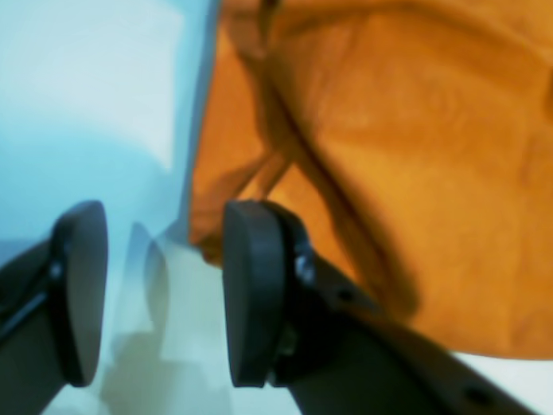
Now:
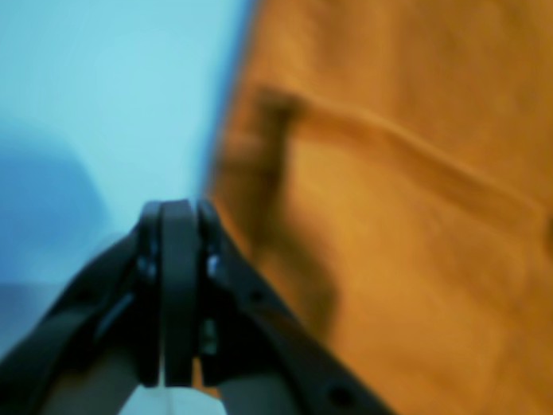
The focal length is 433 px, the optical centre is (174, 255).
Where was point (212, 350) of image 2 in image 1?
on the gripper
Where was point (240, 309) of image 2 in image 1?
on the gripper
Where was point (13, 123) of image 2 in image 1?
out of view
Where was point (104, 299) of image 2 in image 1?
on the gripper
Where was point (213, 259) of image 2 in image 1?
on the gripper
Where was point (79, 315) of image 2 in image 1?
on the gripper
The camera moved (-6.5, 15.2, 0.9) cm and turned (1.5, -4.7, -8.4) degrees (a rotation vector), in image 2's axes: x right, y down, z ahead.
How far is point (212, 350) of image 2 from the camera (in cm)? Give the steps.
Match in image 1: it moves with the camera, so can't triangulate
Depth ≈ 9.9 cm
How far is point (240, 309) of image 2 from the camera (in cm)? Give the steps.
Match in image 1: it moves with the camera, so can't triangulate
Depth ≈ 8.2 cm
